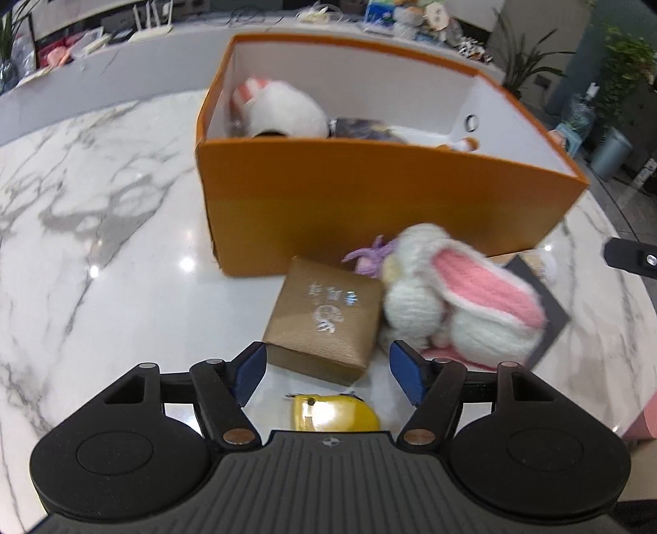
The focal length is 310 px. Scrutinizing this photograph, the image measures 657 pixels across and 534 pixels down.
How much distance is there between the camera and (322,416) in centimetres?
15.5

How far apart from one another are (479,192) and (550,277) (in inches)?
5.47

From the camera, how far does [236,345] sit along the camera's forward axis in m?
0.190

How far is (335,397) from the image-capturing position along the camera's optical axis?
0.163 meters

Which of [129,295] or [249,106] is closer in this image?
[129,295]

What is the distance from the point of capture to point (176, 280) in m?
0.207

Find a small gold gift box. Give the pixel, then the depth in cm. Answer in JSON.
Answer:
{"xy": [325, 316], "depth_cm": 16.2}

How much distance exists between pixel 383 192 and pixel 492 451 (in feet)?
0.464

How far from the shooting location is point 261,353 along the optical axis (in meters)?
0.125

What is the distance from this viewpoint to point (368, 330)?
0.162 m

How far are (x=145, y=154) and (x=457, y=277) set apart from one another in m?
0.328

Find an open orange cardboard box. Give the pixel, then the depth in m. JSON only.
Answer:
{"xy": [369, 206], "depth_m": 0.172}

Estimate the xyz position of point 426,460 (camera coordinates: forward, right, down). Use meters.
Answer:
(0.052, 0.020, 0.038)

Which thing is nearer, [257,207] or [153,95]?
[257,207]

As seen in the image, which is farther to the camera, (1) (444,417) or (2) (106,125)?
(2) (106,125)

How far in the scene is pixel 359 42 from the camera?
9.93 inches

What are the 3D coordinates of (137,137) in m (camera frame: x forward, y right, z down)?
(0.292, -0.234, -0.166)

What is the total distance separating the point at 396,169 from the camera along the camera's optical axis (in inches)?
5.97

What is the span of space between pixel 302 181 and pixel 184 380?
10.7 cm
